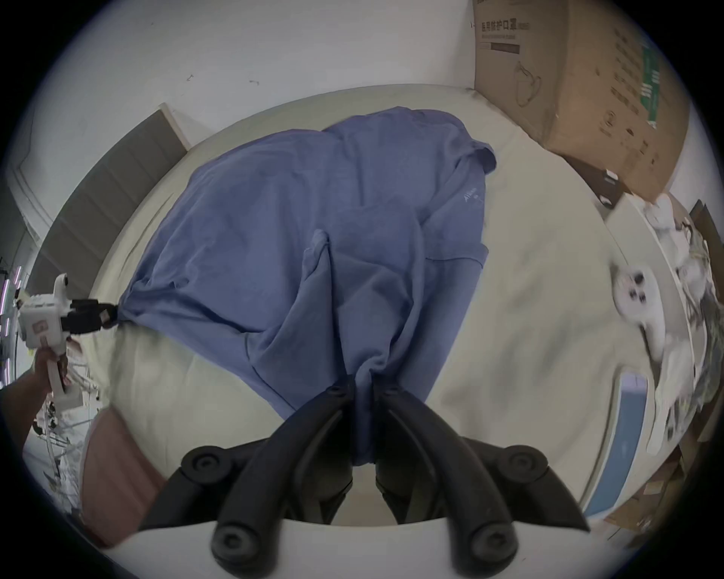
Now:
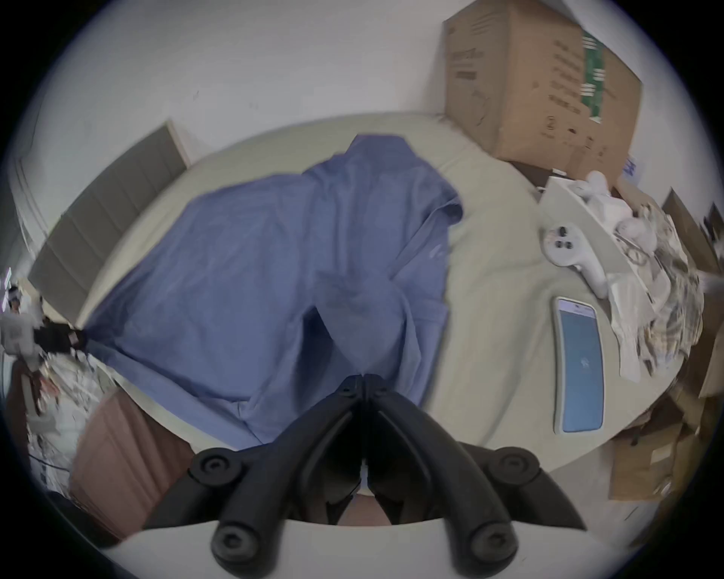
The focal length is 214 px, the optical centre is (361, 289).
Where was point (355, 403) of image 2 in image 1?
on the gripper
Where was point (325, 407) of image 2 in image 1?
on the gripper
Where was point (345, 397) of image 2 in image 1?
on the gripper
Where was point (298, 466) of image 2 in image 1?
on the gripper
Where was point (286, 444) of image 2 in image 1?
on the gripper
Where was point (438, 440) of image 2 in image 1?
on the gripper
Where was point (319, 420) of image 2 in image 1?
on the gripper
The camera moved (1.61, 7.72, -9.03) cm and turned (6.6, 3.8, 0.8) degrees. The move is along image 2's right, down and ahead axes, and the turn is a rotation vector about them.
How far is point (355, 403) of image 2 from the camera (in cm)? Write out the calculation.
Match in image 1: it moves with the camera, so can't triangulate
Estimated depth ≈ 8.1 cm
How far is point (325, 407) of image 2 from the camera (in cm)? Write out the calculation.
Match in image 1: it moves with the camera, so can't triangulate
Estimated depth ≈ 7.7 cm
